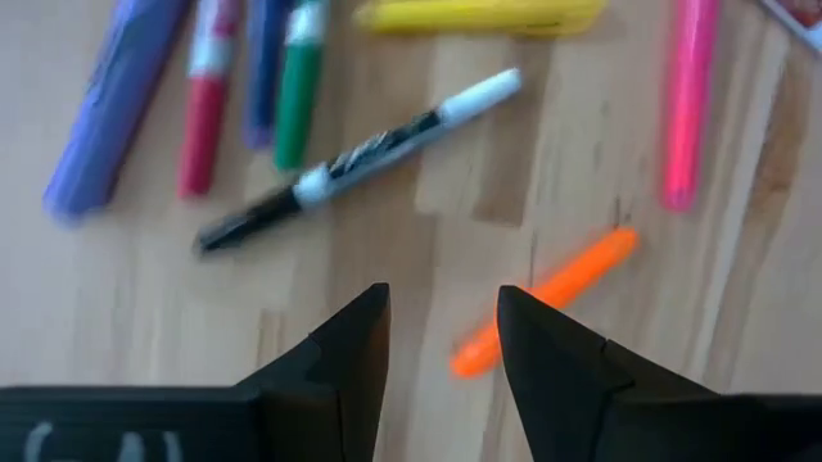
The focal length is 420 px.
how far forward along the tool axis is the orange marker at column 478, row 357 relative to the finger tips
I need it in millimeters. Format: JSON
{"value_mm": 43}
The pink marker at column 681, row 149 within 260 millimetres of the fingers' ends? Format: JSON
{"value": true}
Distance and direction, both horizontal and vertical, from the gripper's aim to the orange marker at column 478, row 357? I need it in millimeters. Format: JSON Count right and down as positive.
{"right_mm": 15, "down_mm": 47}
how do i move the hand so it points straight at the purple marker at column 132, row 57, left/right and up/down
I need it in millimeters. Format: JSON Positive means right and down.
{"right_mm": -109, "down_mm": -65}
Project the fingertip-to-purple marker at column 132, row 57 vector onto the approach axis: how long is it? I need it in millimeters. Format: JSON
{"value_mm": 60}
